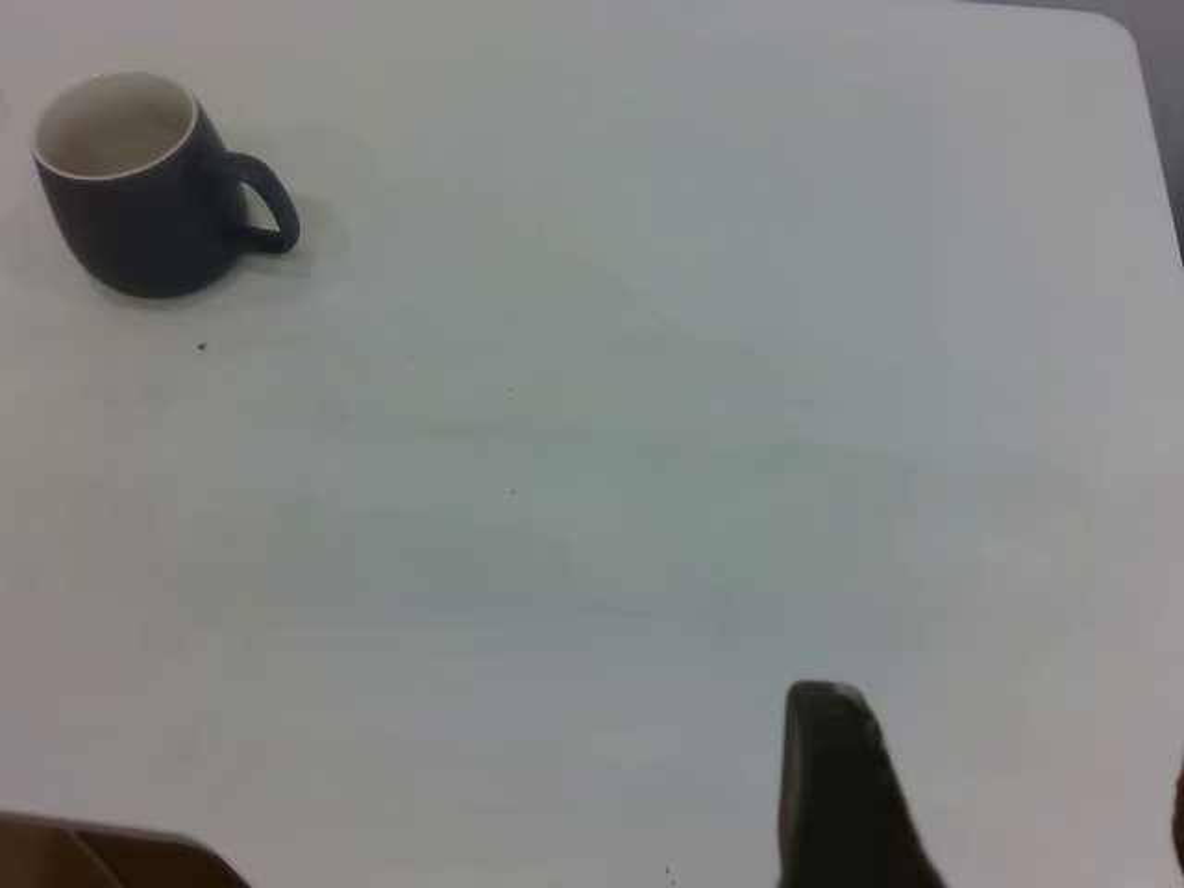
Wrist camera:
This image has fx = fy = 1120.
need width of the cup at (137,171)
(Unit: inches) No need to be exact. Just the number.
3

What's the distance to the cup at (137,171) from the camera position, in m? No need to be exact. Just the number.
0.54

